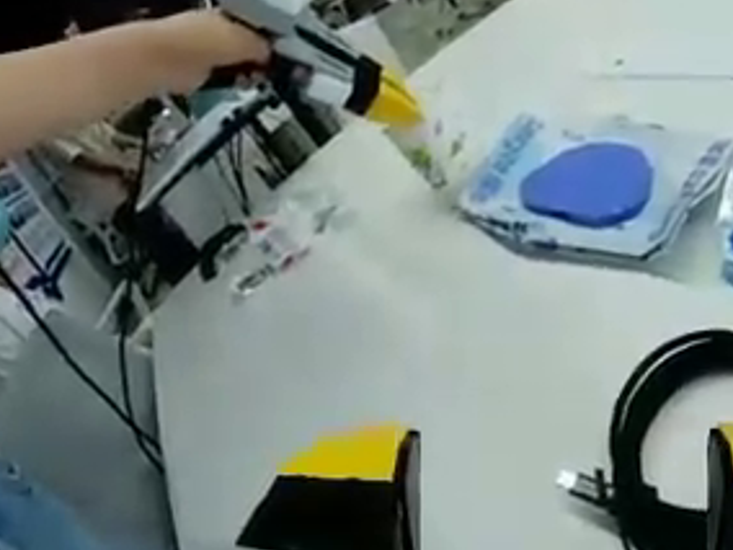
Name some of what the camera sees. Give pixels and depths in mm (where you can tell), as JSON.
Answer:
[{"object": "disc packet", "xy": [589, 192], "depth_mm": 336}, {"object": "cable", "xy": [731, 411]}]

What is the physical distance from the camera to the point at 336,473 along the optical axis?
0.320 ft

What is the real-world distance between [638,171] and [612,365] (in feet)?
0.473

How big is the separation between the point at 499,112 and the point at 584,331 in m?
0.353

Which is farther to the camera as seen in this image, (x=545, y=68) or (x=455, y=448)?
(x=545, y=68)

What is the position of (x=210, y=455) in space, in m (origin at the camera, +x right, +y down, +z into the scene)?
(-0.142, 0.154, 0.440)

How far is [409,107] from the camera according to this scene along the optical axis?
406 mm

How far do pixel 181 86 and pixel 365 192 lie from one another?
0.295 meters

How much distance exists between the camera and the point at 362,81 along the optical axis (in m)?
0.379

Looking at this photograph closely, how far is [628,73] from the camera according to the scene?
443mm

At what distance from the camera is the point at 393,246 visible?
488 millimetres

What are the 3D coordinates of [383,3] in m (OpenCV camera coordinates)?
(0.040, -2.585, 4.850)

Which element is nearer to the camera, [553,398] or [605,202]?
[553,398]

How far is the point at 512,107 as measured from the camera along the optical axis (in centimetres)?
54.9

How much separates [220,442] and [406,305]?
0.205 m

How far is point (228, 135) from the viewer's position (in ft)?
2.708

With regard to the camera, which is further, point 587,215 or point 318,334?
point 318,334

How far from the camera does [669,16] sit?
48.0cm
